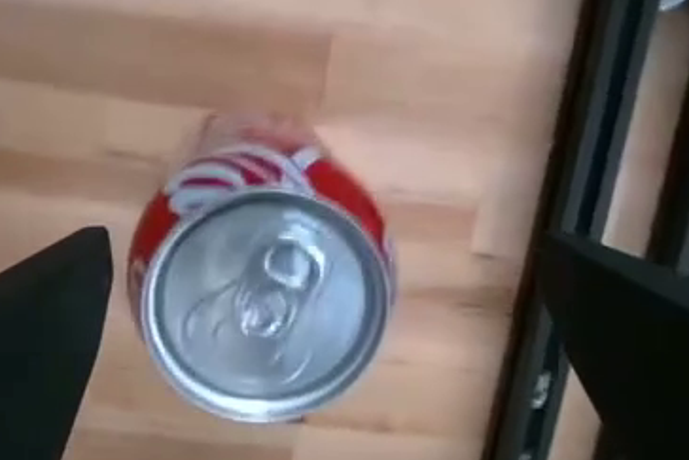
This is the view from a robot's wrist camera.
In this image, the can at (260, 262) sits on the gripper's left.
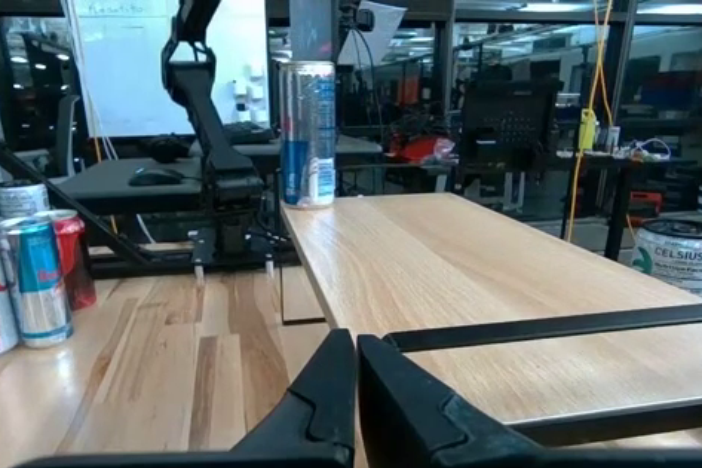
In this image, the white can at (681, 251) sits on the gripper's right.
